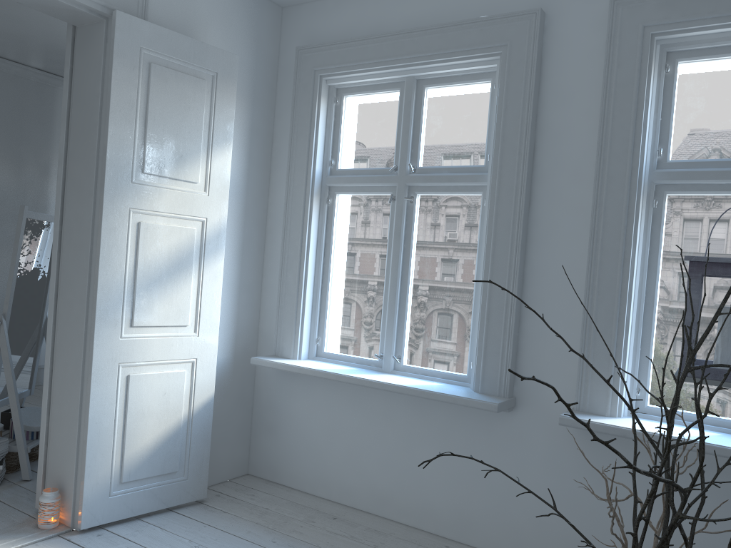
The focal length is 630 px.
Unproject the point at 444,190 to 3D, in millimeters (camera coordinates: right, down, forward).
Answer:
(404, -489, 3240)

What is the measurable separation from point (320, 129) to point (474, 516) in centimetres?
220

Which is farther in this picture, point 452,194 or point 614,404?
point 452,194

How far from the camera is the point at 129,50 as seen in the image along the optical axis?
2.85 m

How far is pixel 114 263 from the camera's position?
2.87 metres

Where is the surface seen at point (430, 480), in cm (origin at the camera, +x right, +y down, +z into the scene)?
(33, 98, 318)

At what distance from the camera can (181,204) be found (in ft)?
10.2

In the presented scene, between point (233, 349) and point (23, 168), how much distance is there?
129 inches

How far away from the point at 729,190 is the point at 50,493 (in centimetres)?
319

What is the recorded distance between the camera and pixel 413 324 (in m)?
3.35

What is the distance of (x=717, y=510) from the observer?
250 centimetres

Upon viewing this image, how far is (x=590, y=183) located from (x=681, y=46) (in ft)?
2.14

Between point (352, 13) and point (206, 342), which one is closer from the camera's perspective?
point (206, 342)

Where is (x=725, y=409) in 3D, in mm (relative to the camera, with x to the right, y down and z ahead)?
(1460, 501, 2566)

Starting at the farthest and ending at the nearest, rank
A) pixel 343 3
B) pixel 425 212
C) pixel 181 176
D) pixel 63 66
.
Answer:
1. pixel 63 66
2. pixel 343 3
3. pixel 425 212
4. pixel 181 176

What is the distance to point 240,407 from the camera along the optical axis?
3.75 metres

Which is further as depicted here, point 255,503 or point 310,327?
point 310,327

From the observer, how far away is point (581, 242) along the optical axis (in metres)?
2.81

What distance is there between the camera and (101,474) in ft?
9.51

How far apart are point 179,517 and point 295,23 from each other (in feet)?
9.18

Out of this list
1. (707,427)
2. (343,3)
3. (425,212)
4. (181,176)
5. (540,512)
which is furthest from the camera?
(343,3)

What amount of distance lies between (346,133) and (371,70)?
1.28 feet

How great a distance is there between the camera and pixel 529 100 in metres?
2.89
